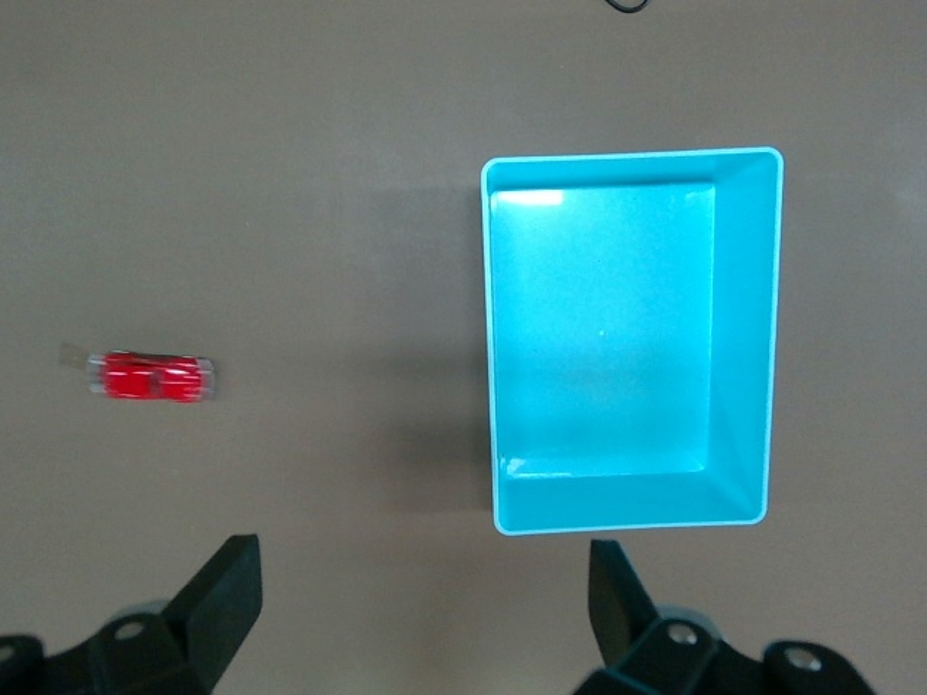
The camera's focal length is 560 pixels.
Compute the lateral displacement of the blue box @ <632, 264> from the center of the fingertips.
A) left: 17.7 cm
B) right: 17.7 cm
B) right: 17.7 cm
Figure out if the end effector must move up or down in its own image frame to point at the blue box @ <632, 264>.
A) down
B) up
B) up
